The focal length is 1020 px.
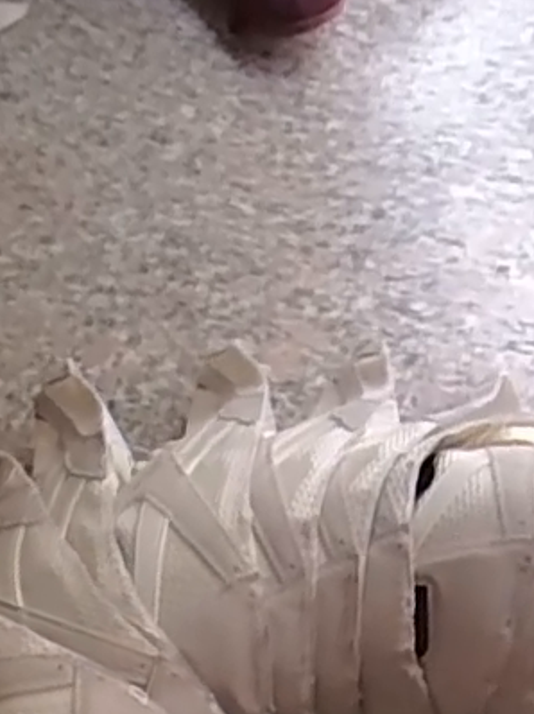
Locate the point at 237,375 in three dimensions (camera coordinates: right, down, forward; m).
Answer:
(-0.018, 0.011, 0.584)

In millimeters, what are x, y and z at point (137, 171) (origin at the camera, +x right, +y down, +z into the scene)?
(-100, -141, 785)

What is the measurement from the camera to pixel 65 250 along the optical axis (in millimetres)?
735

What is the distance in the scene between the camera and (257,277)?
72.4cm

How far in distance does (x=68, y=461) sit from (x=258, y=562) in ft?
0.393

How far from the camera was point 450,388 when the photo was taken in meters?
0.672

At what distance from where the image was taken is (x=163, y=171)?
784mm

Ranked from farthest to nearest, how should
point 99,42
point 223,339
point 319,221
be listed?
point 99,42 → point 319,221 → point 223,339

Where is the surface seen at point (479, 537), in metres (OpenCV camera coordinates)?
(0.089, 0.077, 0.441)

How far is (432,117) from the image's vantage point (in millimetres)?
826

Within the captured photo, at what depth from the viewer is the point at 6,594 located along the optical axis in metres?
0.441

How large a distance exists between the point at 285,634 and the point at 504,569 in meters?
0.097

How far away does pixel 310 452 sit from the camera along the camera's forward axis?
1.625 ft

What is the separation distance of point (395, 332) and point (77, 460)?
0.269 meters

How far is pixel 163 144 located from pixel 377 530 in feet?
1.449

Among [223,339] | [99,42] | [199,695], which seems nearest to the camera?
[199,695]

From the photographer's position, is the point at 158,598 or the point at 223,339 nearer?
the point at 158,598

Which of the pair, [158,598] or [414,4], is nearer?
[158,598]

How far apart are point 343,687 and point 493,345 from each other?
12.22 inches

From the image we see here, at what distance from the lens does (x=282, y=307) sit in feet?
2.335

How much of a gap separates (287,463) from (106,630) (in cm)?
12.5

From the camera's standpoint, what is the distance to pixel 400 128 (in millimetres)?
819

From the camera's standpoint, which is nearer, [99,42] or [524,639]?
[524,639]
